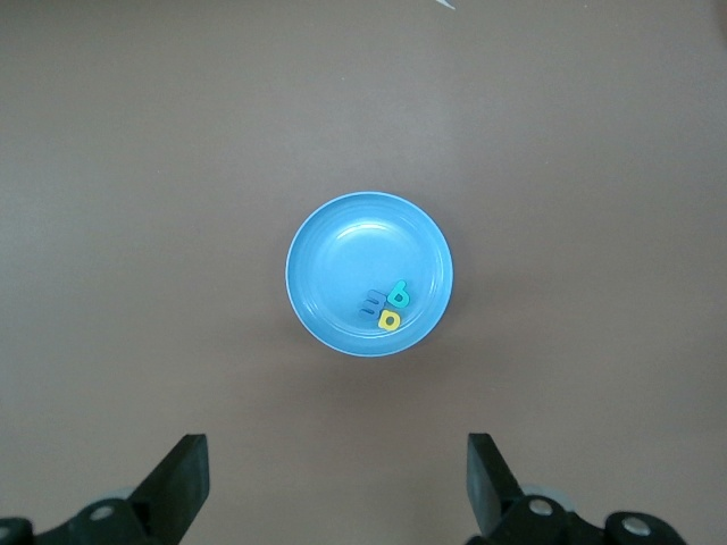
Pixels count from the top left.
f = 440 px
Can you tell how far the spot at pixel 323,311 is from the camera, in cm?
54.2cm.
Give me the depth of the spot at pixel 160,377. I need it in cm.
57.3cm.
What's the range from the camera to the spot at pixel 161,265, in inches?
21.7in.
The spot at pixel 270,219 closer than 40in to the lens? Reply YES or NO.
YES.
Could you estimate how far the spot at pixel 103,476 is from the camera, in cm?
59.6cm.
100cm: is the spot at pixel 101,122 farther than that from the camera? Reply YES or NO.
NO.
